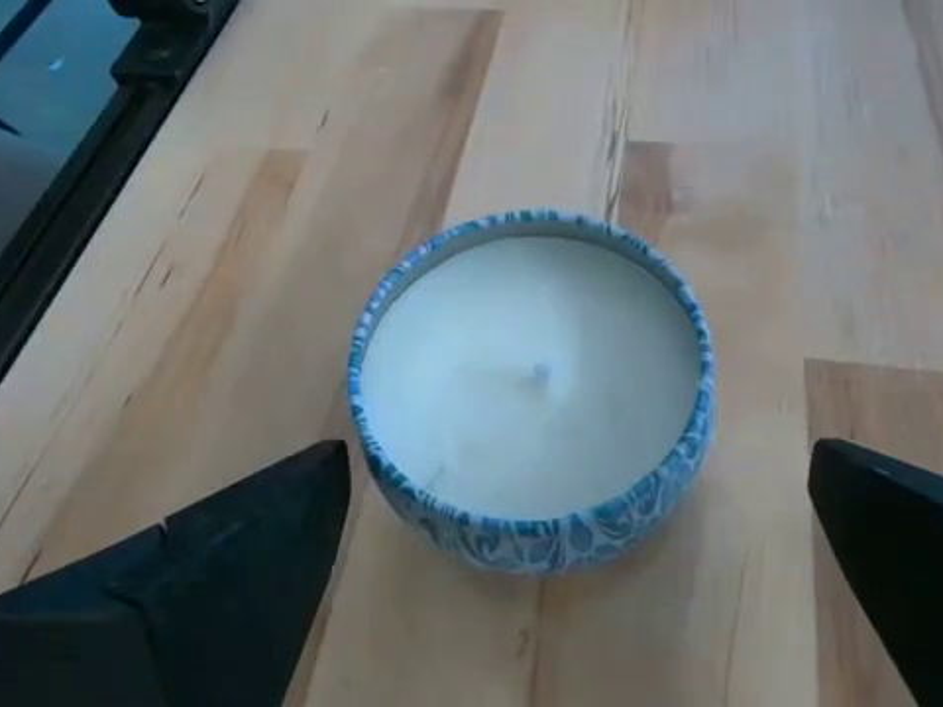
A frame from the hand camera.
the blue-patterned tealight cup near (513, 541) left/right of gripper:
Left
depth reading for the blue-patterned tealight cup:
9cm
